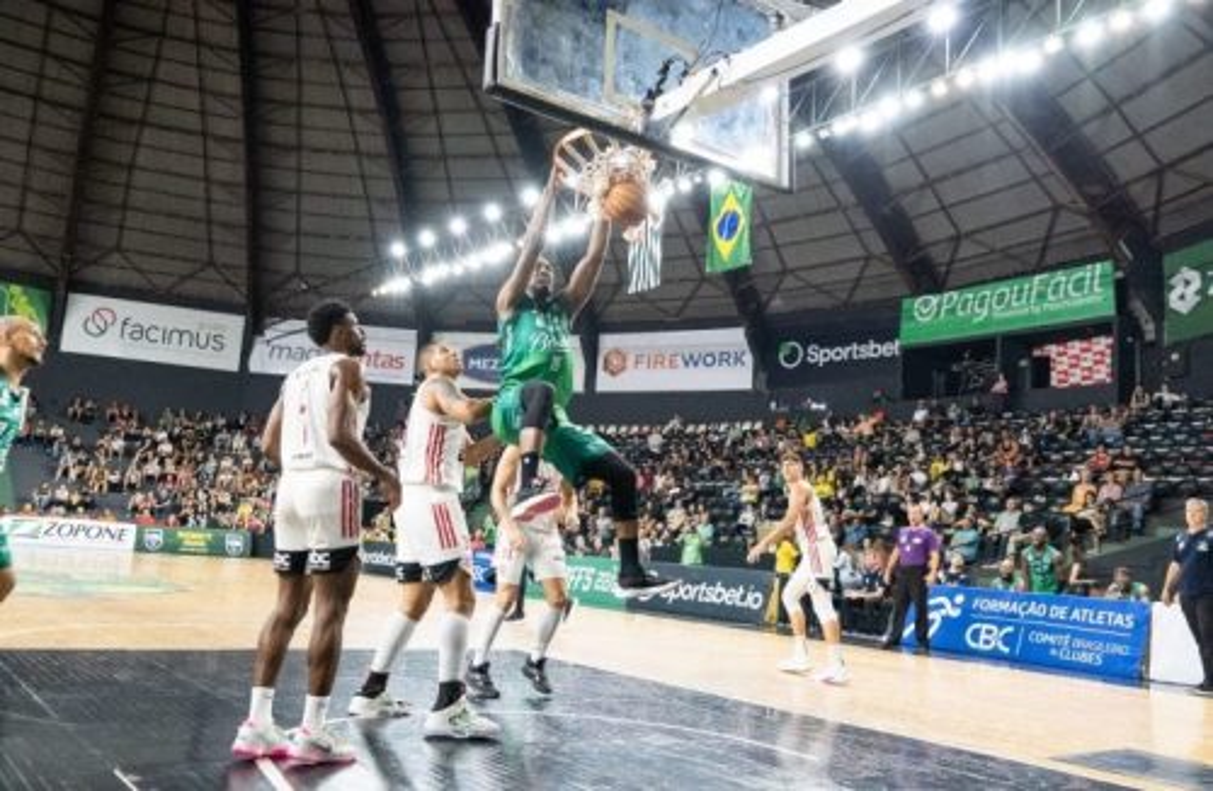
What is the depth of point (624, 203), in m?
5.176
